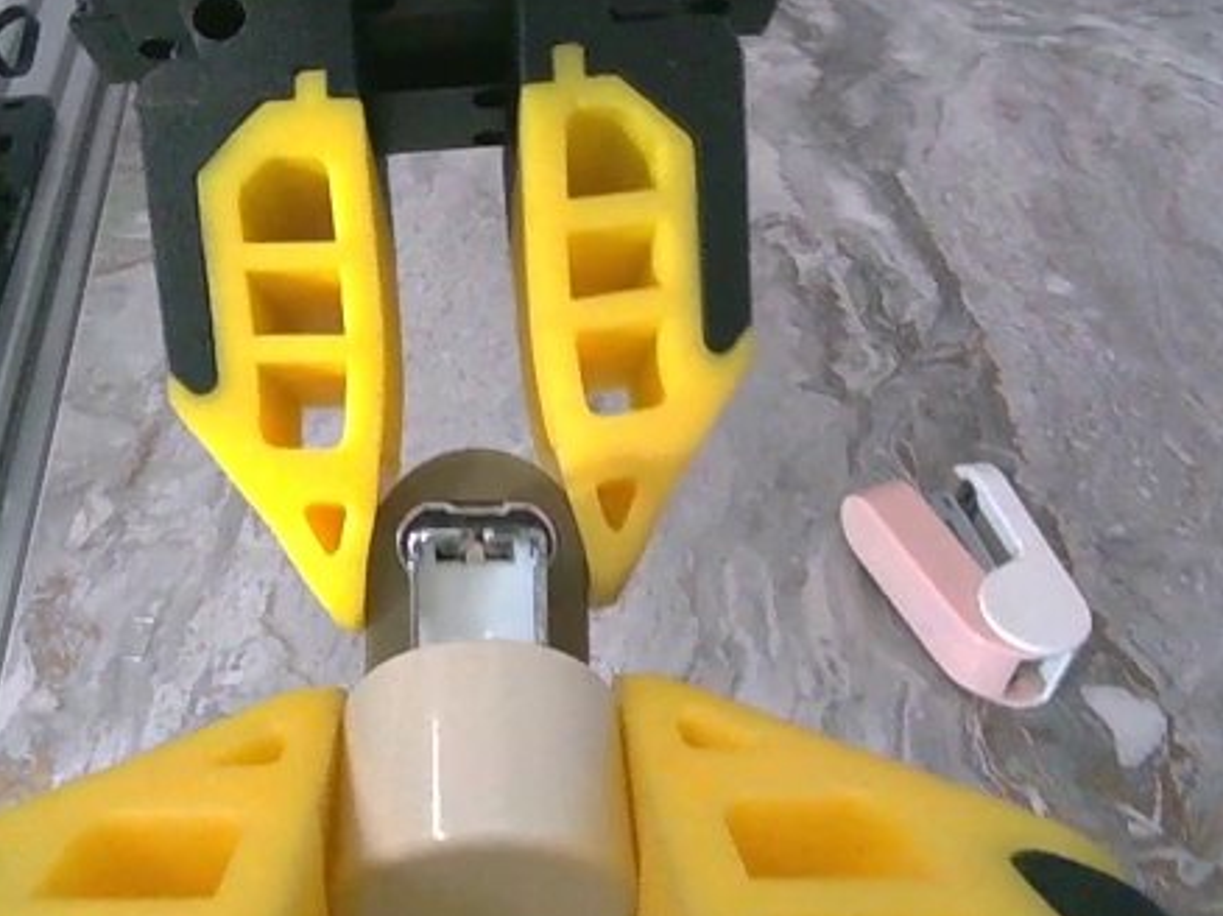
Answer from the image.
**how wide the small pink stapler is? No need to be exact.**
Close to 40 mm.

